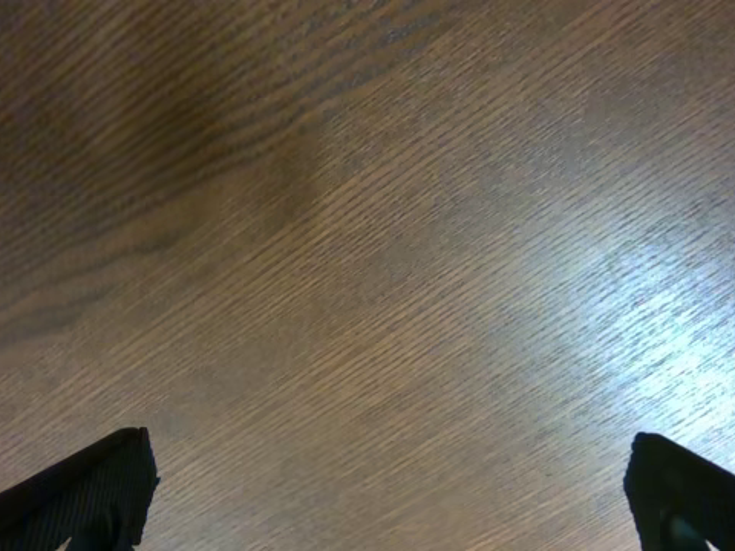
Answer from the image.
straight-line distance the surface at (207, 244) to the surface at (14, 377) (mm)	97
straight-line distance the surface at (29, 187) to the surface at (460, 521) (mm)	217
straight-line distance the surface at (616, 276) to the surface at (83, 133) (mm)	201
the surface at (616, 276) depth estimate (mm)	187
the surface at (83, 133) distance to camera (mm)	175
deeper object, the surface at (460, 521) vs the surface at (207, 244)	surface at (460, 521)
